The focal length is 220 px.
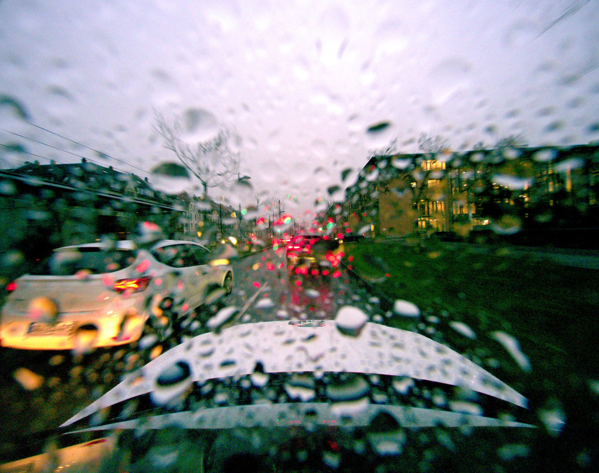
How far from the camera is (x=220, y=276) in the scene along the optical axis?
4973mm

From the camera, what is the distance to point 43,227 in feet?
17.4

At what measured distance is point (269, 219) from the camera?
32.3 meters

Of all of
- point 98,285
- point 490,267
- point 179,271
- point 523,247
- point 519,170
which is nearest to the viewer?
point 98,285

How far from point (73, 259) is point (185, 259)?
1.43 meters

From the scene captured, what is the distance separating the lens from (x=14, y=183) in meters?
4.32

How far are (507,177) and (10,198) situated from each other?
92.0 feet

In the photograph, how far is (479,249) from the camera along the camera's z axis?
1190cm

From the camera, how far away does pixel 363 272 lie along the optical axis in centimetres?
778

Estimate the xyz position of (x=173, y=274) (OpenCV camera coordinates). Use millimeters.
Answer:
(-2005, 595, 3454)

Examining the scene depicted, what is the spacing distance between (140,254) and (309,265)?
607 cm

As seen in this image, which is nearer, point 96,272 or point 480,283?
point 96,272

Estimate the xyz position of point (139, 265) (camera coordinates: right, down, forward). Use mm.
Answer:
(-2065, 379, 2815)

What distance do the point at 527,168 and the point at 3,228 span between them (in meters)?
26.7

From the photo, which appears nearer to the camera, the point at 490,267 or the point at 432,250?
the point at 490,267

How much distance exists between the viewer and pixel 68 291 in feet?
7.08

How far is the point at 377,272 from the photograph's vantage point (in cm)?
736

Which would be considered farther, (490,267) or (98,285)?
(490,267)

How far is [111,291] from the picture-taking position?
240 centimetres

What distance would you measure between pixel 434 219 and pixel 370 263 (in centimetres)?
4038

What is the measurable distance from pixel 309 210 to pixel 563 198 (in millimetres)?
21411

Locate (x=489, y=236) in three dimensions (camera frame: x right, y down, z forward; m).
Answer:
(12.85, 0.06, 15.54)

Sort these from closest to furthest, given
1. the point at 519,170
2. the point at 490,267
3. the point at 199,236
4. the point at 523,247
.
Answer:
the point at 490,267, the point at 523,247, the point at 519,170, the point at 199,236
